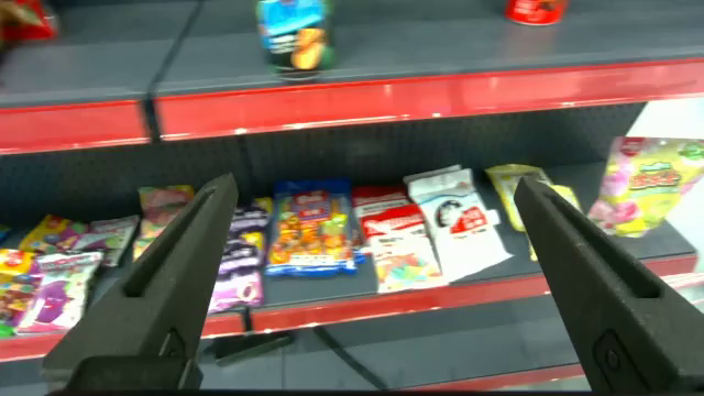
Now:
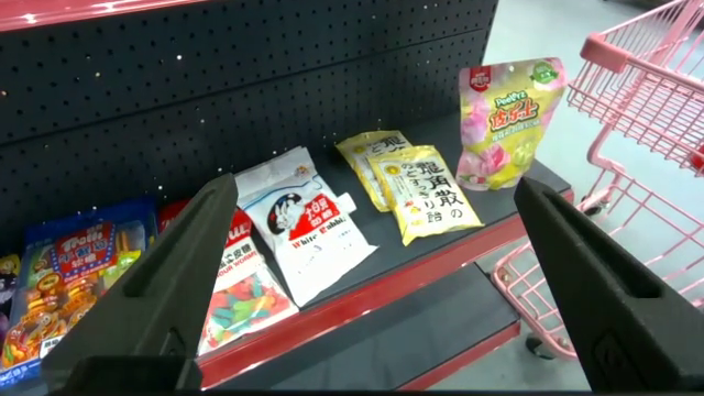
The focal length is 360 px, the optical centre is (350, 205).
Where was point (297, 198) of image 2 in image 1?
[458, 205]
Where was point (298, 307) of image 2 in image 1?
[448, 281]
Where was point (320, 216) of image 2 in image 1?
[473, 222]
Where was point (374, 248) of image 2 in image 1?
[510, 255]
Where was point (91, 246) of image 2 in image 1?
[316, 204]
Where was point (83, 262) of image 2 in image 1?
[311, 213]
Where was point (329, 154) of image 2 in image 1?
[477, 175]
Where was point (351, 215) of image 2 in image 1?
[495, 227]
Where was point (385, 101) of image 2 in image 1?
[536, 143]
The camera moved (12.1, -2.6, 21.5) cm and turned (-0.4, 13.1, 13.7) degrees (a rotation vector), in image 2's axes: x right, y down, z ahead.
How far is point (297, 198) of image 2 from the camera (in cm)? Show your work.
Same point in image 1: (458, 205)
Lens distortion: small
With the camera's turn undone = (458, 205) rotated by (0.4, -13.1, -13.7) degrees = (370, 188)
Disparity in x = 370 − 297 = 73 px
Pixels from centre = 370 − 350 = 20 px
Depth = (focal length × move right − pixels from centre × move ahead) / disparity = (360 × 12.1 − 20 × 21.5) / 73 = (4356 − 430) / 73 = 3926 / 73 = 53.8 cm
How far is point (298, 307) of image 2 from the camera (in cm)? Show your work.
Same point in image 1: (448, 281)
Lens distortion: small
With the camera's turn undone = (448, 281) rotated by (0.4, -13.1, -13.7) degrees = (378, 261)
Disparity in x = 378 − 298 = 80 px
Pixels from centre = 378 − 350 = 28 px
Depth = (focal length × move right − pixels from centre × move ahead) / disparity = (360 × 12.1 − 28 × 21.5) / 80 = (4356 − 602) / 80 = 3754 / 80 = 46.9 cm
